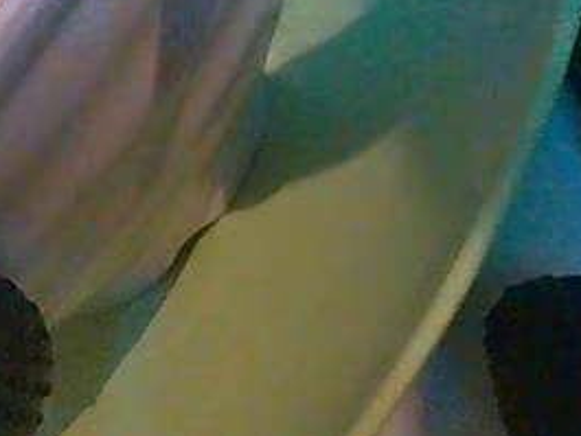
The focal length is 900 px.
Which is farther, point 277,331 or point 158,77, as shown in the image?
point 277,331

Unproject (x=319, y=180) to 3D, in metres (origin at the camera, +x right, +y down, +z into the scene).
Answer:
(0.004, -0.005, 0.136)

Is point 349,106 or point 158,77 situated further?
point 349,106

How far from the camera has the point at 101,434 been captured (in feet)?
0.451

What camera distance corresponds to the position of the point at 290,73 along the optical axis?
15.5cm

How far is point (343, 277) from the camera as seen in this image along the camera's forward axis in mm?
121

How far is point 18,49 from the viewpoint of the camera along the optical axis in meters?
0.081

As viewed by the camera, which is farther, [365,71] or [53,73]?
[365,71]

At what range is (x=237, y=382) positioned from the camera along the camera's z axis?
124 millimetres

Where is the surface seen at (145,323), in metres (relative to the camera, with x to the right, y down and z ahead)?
(-0.024, 0.018, 0.146)

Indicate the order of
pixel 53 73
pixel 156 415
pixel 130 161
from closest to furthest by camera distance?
pixel 53 73 < pixel 130 161 < pixel 156 415

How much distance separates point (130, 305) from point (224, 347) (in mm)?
29

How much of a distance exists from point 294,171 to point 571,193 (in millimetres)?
43

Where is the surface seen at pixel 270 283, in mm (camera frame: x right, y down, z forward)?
(-3, 10, 131)

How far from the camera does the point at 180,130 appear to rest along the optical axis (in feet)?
0.368

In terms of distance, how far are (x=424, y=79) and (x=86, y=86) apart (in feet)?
0.183

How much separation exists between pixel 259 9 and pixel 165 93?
0.070 feet

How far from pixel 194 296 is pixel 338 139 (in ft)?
0.110

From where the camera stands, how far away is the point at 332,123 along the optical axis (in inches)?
5.53

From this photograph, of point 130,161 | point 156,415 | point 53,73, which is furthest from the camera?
point 156,415

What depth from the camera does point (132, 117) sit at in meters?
0.101

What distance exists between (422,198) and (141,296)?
0.184 feet

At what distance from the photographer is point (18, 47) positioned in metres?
0.081
